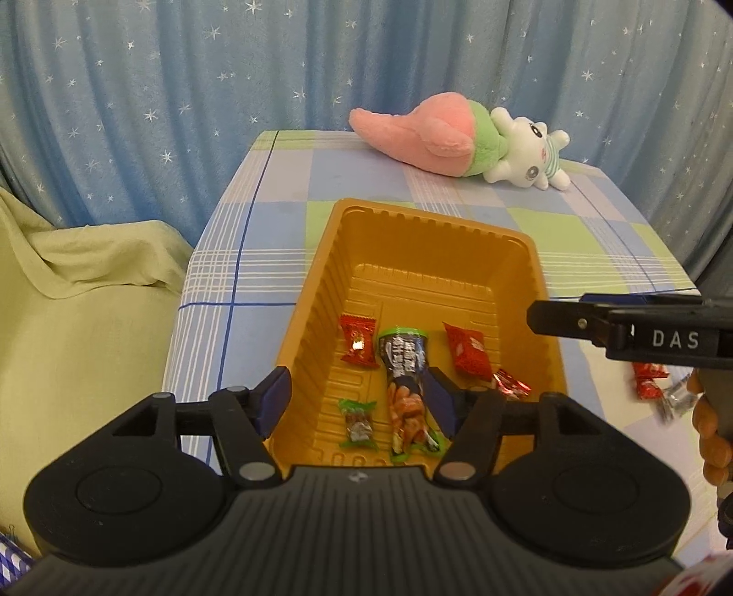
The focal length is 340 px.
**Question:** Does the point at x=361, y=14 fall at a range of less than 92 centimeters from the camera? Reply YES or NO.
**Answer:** YES

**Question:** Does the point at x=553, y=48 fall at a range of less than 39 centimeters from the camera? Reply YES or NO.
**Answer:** NO

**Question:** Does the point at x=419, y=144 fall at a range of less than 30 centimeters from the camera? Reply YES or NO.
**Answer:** NO

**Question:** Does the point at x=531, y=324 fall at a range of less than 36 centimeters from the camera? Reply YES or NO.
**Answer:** YES

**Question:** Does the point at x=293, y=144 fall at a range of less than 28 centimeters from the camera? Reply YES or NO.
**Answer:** NO

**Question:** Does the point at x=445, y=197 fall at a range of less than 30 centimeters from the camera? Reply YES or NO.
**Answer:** NO

